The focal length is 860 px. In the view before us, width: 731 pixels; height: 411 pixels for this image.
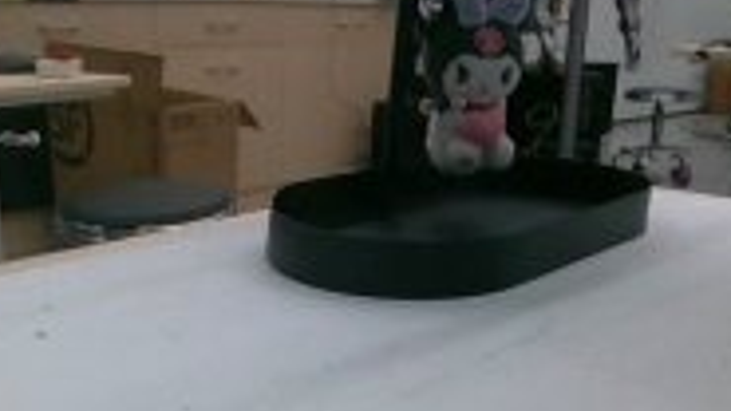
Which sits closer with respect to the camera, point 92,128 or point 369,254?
point 369,254

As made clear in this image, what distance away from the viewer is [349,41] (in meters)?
3.485

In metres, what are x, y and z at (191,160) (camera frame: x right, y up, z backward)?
(-0.493, 0.127, -2.397)

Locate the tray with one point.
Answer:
(460, 235)

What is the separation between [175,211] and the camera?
143.3 centimetres

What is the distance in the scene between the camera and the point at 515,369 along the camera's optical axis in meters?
0.344

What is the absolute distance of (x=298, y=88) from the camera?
3345mm

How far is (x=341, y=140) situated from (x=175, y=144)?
1.273 meters

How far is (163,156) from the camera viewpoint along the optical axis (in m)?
2.334

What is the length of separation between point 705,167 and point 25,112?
2.959 m

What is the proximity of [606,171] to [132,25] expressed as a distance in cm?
241.9

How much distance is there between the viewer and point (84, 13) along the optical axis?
2.667 m

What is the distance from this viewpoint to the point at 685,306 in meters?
0.430

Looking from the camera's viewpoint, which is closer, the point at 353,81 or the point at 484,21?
the point at 484,21

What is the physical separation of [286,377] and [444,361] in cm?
6.6

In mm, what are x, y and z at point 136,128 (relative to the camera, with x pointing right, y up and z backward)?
(-645, 215, -2376)

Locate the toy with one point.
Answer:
(464, 88)

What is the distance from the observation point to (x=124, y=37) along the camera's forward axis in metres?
2.780

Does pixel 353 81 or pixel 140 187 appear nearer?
pixel 140 187
